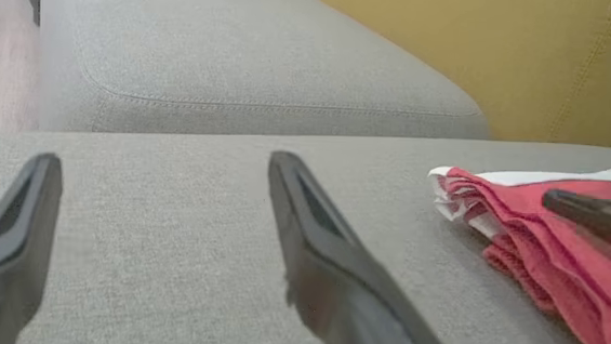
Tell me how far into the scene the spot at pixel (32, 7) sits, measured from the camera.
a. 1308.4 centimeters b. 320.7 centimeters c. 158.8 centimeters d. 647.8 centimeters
c.
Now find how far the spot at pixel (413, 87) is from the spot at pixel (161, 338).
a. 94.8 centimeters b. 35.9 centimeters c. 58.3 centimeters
c.
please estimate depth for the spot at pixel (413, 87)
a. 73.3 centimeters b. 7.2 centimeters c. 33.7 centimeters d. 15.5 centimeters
a.
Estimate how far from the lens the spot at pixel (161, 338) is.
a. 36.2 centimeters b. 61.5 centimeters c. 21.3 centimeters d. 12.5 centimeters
c.
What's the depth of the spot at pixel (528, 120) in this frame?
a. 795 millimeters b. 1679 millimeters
a.
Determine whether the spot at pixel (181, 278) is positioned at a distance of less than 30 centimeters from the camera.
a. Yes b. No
a.
